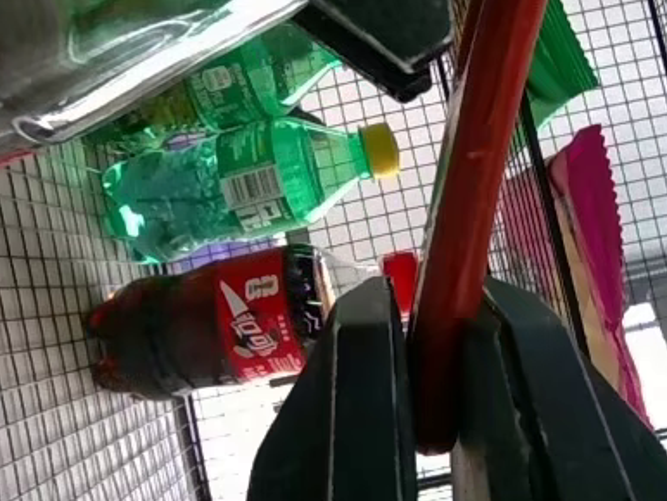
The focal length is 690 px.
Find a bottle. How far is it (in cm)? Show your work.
Position in the image: (265, 178)
Opposite edges: (108, 218), (396, 146)
Span in pixels = sqrt((396 - 108)^2 + (218 - 146)^2) = 297 px
Real span ≈ 16.1 cm
Distance from the camera = focal length * real span / span in pixels = 690 * 16.1 / 297 = 37.4 cm
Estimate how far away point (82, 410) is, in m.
0.292
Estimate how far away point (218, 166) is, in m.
0.358
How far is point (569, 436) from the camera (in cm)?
6.5
